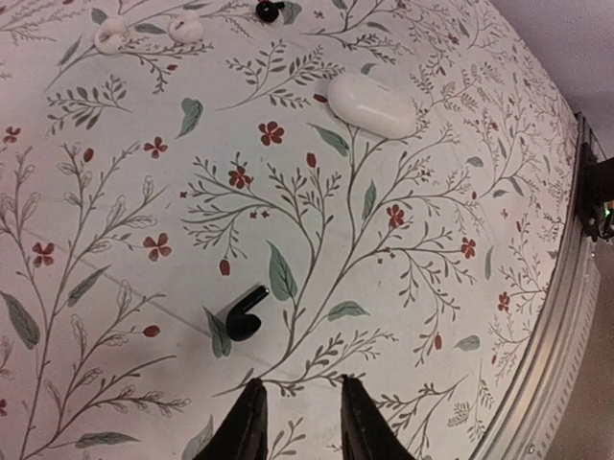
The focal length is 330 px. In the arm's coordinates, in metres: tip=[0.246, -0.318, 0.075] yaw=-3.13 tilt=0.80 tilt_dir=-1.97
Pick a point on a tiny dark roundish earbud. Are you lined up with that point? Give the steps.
Tiny dark roundish earbud: pixel (242, 325)
Spot straight below the gripper: (253, 361)
Error right in the picture ≈ -0.008 m
Error up in the picture ≈ 0.018 m
Picture right, in the arm's axes = (cos(yaw), sin(yaw)) = (cos(-3.13), sin(-3.13)) = (-1.000, -0.012)
Picture up, in the arm's axes = (-sin(yaw), cos(yaw)) = (0.012, -1.000)
Move = error right * picture right + error up * picture up = -0.008 * (-1.000, -0.012) + 0.018 * (0.012, -1.000) = (0.008, -0.018) m
Goal = tip + move = (0.246, -0.318) + (0.008, -0.018) = (0.254, -0.336) m
Length of the move = sqrt(0.008^2 + (-0.018)^2) = 0.01970 m
Lined up (within 0.02 m)? 0.01970 < 0.02, so yes
